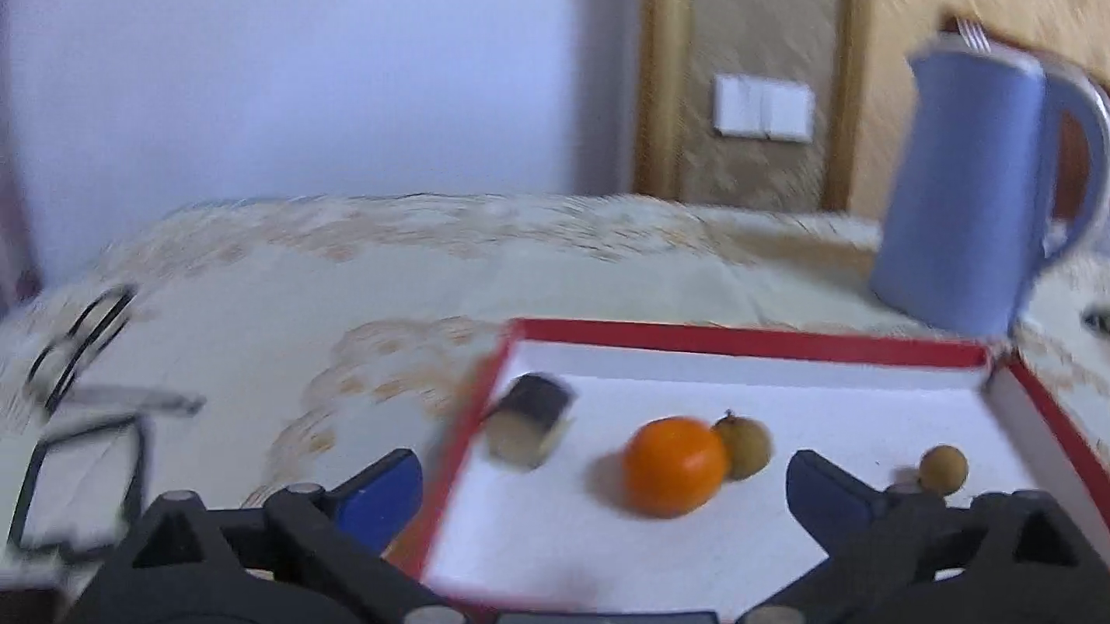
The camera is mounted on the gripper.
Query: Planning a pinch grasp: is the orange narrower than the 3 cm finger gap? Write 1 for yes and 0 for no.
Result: 0
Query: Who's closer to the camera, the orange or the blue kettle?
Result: Comparing the orange with the blue kettle, the nearer to the camera is the orange.
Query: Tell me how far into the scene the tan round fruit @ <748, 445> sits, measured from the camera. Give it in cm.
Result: Relative to the camera, the tan round fruit @ <748, 445> sits at a depth of 25.3 cm.
